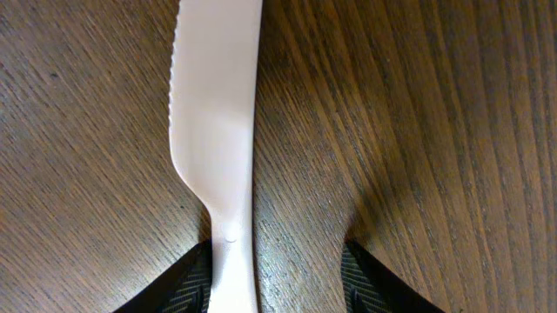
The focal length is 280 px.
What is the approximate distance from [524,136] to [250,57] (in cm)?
8.0

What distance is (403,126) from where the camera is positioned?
0.258 ft

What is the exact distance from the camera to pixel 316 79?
74 millimetres

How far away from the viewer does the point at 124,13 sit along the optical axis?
67mm

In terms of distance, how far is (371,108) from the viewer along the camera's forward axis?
0.251ft

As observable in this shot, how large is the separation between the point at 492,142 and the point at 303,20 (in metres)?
0.06

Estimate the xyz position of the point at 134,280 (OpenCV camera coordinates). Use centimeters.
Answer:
(-5.3, 4.5, 10.3)

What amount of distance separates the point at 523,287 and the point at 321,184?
8.9 centimetres

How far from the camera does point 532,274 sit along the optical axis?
0.10 m

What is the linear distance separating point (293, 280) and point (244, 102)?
0.220 feet

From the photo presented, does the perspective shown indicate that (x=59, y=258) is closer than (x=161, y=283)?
No

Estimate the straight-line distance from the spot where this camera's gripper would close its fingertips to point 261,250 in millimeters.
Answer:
5

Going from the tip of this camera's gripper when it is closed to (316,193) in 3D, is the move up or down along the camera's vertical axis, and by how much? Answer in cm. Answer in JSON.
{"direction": "up", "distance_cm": 2.2}

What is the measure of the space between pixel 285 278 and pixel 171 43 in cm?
8.4

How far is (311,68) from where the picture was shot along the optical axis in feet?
0.24

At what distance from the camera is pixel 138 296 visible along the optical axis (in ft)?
0.20

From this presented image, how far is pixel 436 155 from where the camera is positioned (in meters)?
0.08

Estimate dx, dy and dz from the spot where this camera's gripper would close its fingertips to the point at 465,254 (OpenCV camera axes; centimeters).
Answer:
(6.6, 0.0, 0.2)

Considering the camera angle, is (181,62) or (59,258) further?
(59,258)

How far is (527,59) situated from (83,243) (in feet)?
0.47

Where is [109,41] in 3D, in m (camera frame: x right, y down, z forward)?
(-0.042, -0.029, 0.070)

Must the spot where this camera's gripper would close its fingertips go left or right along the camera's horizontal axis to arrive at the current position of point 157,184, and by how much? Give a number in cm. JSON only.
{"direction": "left", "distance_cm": 3.6}

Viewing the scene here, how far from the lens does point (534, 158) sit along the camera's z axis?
82 mm

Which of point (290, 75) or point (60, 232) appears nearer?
point (290, 75)

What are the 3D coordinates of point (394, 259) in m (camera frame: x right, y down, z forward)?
(0.041, 0.036, 0.099)
